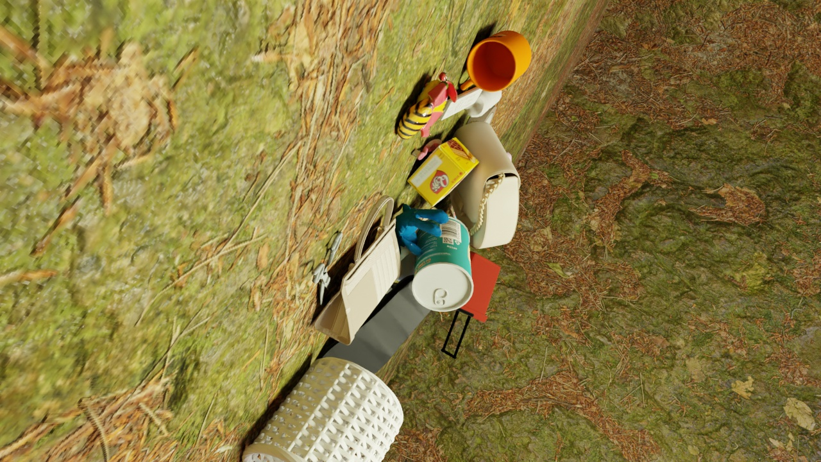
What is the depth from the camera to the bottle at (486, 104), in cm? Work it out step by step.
Opposite edges: (471, 117), (498, 90)
Physical span across the line of sight ≈ 6.8 cm
Apparent span = √((498 - 471)² + (117 - 90)²) = 38 px
Focal length ≈ 590 px
Depth = focal length × physical span / apparent span = 590 × 6.8 / 38 = 105.6 cm
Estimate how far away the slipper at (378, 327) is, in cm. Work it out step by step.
Opposite edges: (323, 357), (411, 278)
Physical span across the line of sight ≈ 21.6 cm
Apparent span = √((411 - 323)² + (357 - 278)²) = 118 px
Depth = focal length × physical span / apparent span = 590 × 21.6 / 118 = 108.0 cm
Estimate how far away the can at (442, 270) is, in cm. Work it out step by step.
Opposite edges: (449, 216), (456, 309)
Physical span across the line of sight ≈ 16.1 cm
Apparent span = √((456 - 449)² + (309 - 216)²) = 93 px
Depth = focal length × physical span / apparent span = 590 × 16.1 / 93 = 102.1 cm
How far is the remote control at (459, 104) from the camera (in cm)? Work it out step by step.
Opposite edges: (440, 120), (482, 90)
Physical span across the line of sight ≈ 8.1 cm
Apparent span = √((482 - 440)² + (120 - 90)²) = 52 px
Depth = focal length × physical span / apparent span = 590 × 8.1 / 52 = 91.9 cm
